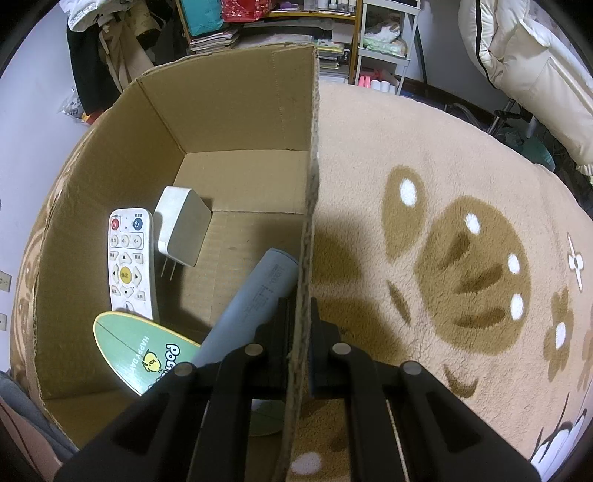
Compare the depth of the spot at column 161, row 340 and the spot at column 254, row 346. Which is farther? Format: JSON
=> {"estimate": "spot at column 161, row 340"}
Checking: how far is the cardboard box at column 237, row 122 from my camera right now in millimetres? A rough figure will do. Format: JSON
=> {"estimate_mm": 173}
how far between the spot at column 149, row 96 and the blanket at column 445, row 185
Answer in millimetres. A rough figure will do. Format: JSON
=> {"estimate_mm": 294}
